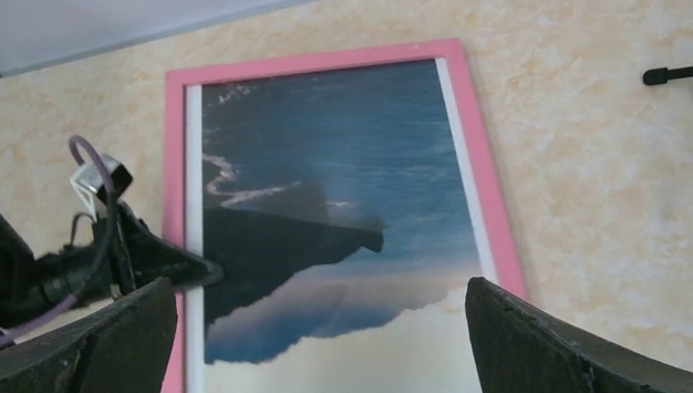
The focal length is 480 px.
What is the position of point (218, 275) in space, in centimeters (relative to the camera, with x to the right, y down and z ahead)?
(-12.1, 7.4, 44.5)

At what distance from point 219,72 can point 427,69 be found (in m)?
0.235

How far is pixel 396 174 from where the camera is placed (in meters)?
0.495

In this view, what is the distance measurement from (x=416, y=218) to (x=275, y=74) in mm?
232

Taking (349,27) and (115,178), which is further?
(349,27)

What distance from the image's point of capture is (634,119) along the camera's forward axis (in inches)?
18.91

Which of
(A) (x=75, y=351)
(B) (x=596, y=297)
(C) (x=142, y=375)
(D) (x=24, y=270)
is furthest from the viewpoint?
(B) (x=596, y=297)

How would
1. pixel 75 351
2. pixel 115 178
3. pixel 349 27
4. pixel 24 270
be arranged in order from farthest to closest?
pixel 349 27 > pixel 115 178 > pixel 24 270 > pixel 75 351

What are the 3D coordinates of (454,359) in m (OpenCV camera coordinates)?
(0.095, 0.144, 0.417)

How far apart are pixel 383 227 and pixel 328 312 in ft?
0.324

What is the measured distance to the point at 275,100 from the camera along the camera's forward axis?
53.9cm

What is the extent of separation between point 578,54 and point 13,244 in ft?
1.889

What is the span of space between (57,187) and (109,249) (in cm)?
37.1

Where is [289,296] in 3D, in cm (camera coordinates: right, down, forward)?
(-5.4, 9.4, 44.8)

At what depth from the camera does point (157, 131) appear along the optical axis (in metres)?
0.682

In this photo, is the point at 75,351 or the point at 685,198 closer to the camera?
the point at 75,351

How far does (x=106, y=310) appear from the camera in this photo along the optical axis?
0.358 feet

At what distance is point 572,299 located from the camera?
1.444 ft

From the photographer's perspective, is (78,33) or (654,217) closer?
(654,217)

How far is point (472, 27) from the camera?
0.578 metres

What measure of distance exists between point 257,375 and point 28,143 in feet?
2.009

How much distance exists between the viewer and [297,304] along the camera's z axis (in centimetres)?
44.4

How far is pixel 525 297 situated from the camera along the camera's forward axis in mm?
442
